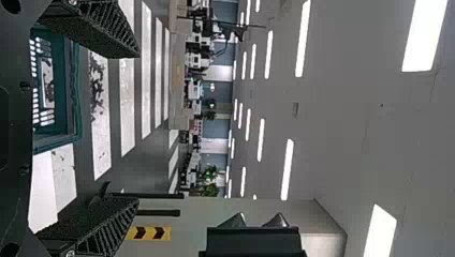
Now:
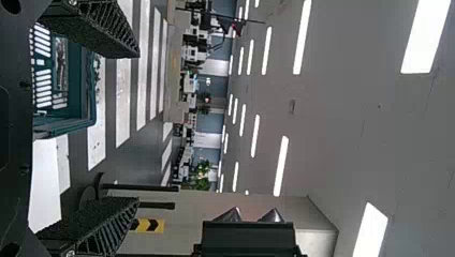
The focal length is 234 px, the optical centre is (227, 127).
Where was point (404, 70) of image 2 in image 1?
[404, 68]
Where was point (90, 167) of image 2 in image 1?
[96, 177]
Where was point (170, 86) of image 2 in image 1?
[174, 93]
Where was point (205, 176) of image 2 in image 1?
[213, 181]
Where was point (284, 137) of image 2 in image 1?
[289, 140]
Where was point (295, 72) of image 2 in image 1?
[297, 74]
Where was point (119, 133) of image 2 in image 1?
[124, 142]
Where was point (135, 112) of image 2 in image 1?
[140, 122]
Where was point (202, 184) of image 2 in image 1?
[209, 190]
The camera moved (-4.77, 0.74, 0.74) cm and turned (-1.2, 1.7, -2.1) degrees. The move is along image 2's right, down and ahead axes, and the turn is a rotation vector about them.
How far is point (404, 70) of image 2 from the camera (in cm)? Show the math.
Match in image 1: (404, 68)
Lens distortion: small
Without the rotation = (404, 68) rotated by (1.2, -1.7, 2.1) degrees = (396, 70)
Shift in x = 396 − 404 = -8 px, too small to triangulate
Estimated depth ≈ 187.8 cm
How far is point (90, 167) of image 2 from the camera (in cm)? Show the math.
Match in image 1: (96, 177)
Lens distortion: small
Without the rotation = (96, 177) rotated by (1.2, -1.7, 2.1) degrees = (86, 168)
Shift in x = 86 − 90 = -4 px, too small to triangulate
Estimated depth ≈ 238.9 cm
